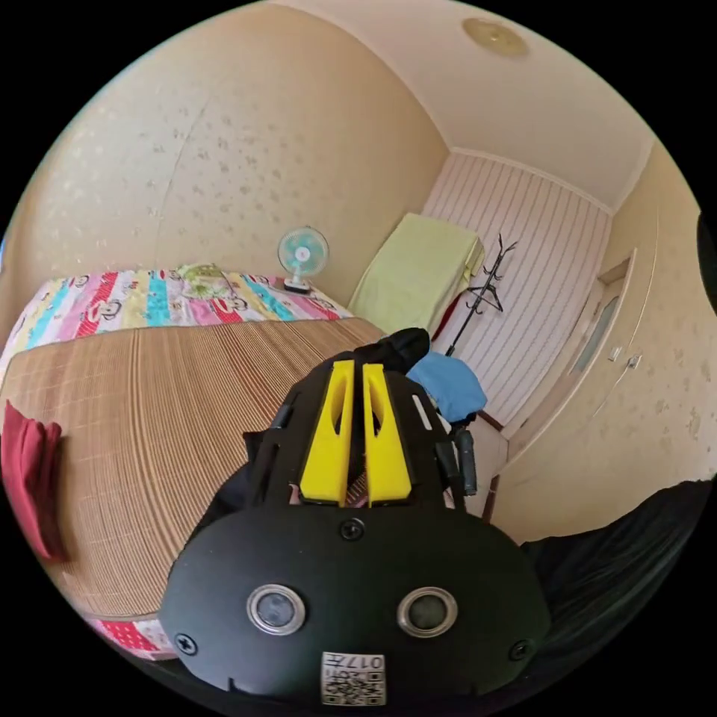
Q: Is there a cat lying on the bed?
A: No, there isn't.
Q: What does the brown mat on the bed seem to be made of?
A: Bamboo or woven straw
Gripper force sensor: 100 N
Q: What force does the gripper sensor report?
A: The gripper force sensor reports 100 N.
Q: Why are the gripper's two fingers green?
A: They aren't green; they're yellow.
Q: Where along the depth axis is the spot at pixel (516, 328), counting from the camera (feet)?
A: 5.8 ft
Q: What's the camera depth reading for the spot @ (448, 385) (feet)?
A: 2.4 ft
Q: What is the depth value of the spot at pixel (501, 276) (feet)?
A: 5.6 ft
